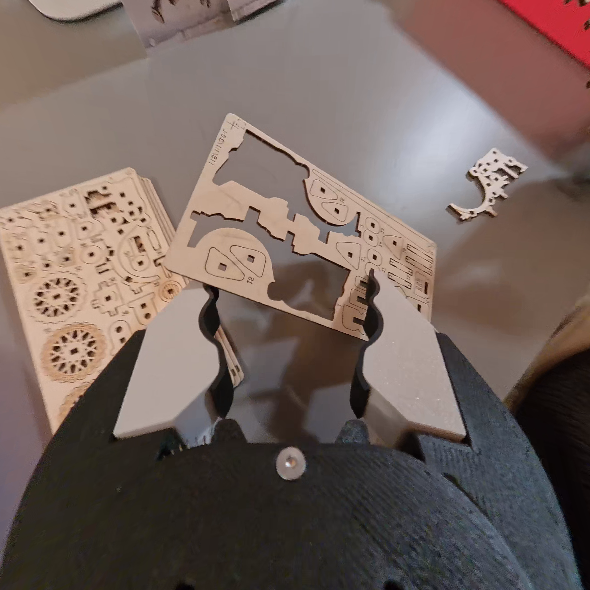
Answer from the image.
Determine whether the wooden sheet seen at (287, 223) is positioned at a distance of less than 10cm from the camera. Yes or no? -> No
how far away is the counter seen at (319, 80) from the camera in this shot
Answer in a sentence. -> The distance between the lens and the counter seen at (319, 80) is 23.2cm.
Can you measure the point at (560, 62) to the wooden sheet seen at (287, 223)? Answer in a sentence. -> As the crow flies, the point at (560, 62) to the wooden sheet seen at (287, 223) is 37.7cm.
